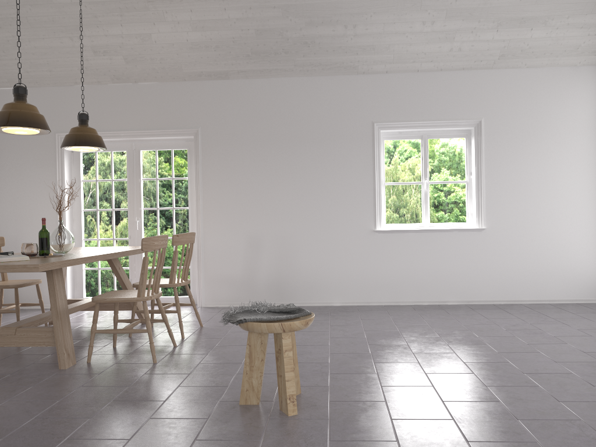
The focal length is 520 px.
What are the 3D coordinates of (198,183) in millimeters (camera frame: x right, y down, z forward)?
(-1159, -466, 6028)

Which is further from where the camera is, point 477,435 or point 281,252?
point 281,252

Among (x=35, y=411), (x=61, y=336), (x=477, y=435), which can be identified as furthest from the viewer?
(x=61, y=336)

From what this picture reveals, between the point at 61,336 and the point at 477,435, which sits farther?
the point at 61,336

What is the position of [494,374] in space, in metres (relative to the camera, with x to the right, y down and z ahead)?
(1.23, 0.94, 3.23)

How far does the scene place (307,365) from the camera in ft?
11.6

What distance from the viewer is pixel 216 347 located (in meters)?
4.06

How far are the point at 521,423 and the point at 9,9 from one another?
19.2 feet

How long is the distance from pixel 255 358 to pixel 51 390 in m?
1.32

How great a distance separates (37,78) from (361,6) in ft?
12.5

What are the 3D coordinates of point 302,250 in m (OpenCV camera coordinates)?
(0.05, 0.31, 5.95)

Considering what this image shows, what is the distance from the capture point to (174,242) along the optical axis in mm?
4453

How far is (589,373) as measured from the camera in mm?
3211

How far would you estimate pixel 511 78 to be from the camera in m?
5.79

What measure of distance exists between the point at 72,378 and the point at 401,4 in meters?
4.45

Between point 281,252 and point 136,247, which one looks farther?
point 281,252

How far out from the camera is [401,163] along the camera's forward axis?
239 inches

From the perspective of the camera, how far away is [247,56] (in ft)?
18.8

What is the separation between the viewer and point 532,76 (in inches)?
227

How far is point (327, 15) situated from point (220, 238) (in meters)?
2.70

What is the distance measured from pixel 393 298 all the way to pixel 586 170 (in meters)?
2.57

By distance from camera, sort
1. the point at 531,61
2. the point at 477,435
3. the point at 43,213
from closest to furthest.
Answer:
the point at 477,435 → the point at 531,61 → the point at 43,213

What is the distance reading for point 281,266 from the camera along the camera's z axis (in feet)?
19.6
